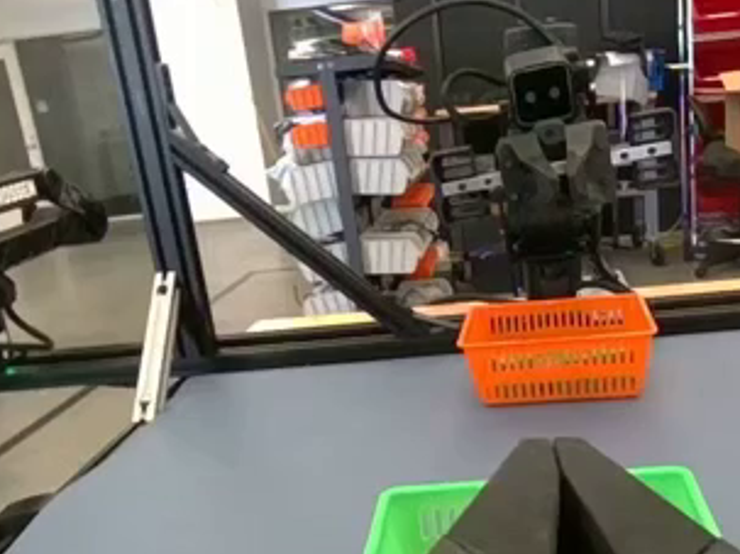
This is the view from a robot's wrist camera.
Is the breadth of the orange tray at pixel (553,350) smaller than 6 cm?
Answer: No
From where the camera stands, is the orange tray at pixel (553,350) or the green tray at pixel (411,521) closer?
Answer: green tray
